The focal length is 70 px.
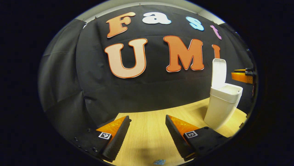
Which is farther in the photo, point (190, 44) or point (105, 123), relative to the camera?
point (105, 123)

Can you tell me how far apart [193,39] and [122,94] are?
30.39 inches

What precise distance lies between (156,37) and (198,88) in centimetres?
57.1

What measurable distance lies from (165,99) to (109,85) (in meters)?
0.473

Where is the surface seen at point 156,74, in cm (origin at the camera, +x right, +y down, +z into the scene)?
(6.6, -8.2, 51.2)

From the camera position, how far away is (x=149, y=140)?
31.4 cm

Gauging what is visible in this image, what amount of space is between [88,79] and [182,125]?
2.165ft

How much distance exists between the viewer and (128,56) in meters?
0.471

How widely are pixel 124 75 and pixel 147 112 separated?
408 mm

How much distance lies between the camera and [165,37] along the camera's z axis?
410 mm

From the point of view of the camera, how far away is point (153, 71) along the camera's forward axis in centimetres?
50.7

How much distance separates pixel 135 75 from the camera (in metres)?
0.508

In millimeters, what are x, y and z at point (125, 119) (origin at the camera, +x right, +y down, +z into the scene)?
(-42, 76, 124)

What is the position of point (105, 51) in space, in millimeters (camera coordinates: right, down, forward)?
(-328, -297, 452)

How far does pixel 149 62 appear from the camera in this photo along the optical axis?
0.485 meters

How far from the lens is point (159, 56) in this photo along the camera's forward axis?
46.8 cm

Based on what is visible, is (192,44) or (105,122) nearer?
(192,44)

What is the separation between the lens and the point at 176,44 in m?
0.425

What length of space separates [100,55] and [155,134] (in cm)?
77.5

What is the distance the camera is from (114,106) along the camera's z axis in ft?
1.957

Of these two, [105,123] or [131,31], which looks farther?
[105,123]
